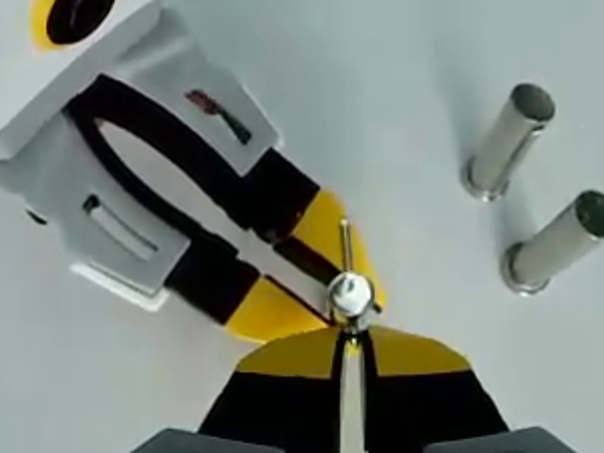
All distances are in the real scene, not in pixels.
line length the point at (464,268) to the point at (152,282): 13 cm
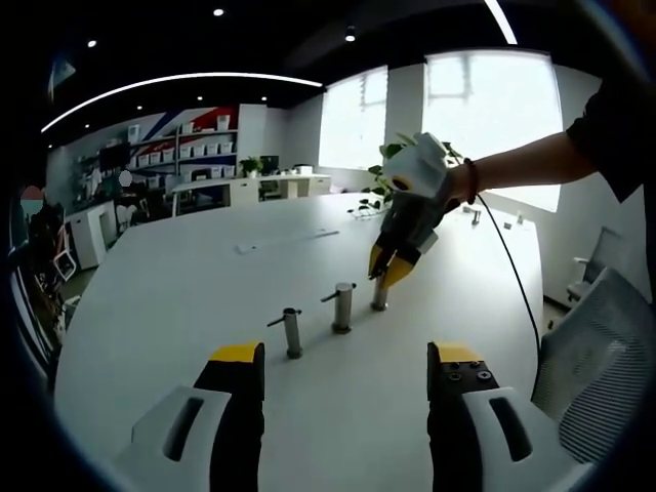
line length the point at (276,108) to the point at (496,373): 635 cm
